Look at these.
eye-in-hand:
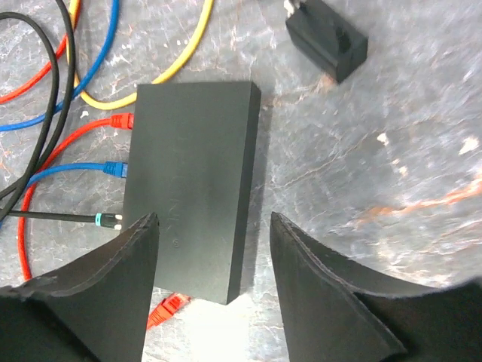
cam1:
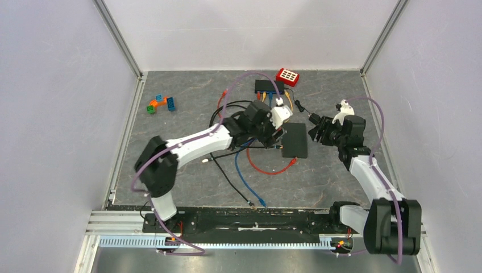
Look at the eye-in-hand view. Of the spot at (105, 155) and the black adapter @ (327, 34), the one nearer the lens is the black adapter @ (327, 34).
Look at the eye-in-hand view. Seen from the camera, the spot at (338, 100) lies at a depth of 23.5 cm.
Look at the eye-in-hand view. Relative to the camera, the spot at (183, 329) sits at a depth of 26.0 cm.
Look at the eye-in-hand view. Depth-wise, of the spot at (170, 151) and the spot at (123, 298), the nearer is the spot at (123, 298).
